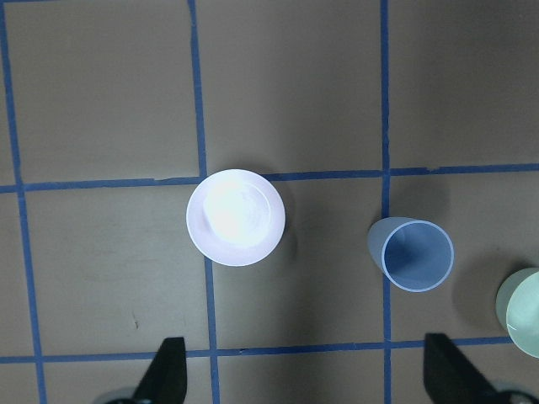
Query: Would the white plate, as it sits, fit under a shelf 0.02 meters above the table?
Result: no
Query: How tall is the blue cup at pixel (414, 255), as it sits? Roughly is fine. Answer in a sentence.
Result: It's 0.10 meters tall.
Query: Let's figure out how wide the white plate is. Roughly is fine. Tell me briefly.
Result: Just about 0.12 meters.
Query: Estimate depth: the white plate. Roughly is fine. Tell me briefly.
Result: Approximately 0.52 meters.
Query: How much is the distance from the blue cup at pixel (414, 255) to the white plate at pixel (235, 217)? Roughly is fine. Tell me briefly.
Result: 0.23 meters or so.
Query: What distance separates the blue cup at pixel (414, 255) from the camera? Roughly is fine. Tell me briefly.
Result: Around 0.49 meters.
